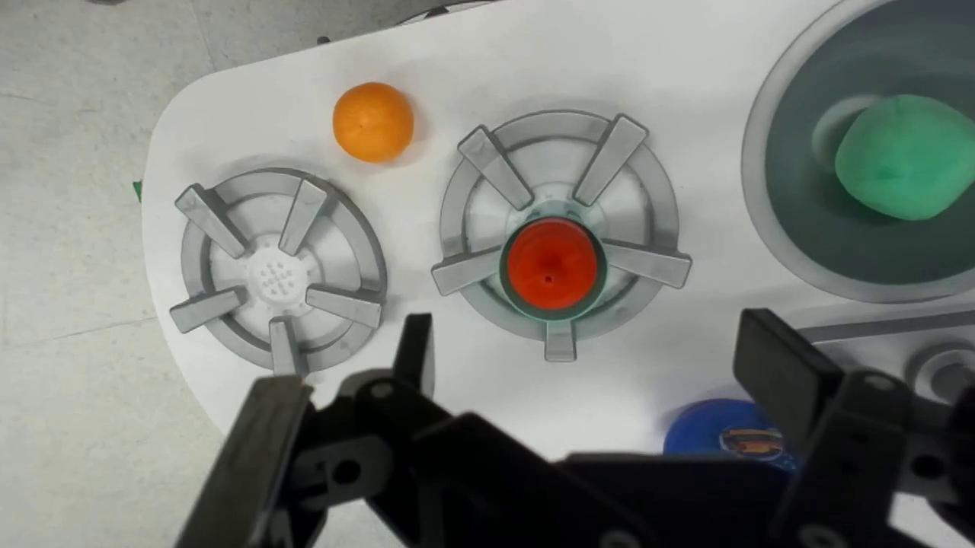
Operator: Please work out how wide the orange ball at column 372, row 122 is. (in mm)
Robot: My estimate is 42 mm.
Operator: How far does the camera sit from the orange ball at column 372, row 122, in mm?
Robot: Around 283 mm.
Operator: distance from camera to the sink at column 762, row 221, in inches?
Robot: It's roughly 11.7 in from the lens.
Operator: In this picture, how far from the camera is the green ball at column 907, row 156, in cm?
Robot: Somewhere near 28.2 cm.
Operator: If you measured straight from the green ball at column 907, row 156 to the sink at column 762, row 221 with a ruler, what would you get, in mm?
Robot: My estimate is 75 mm.
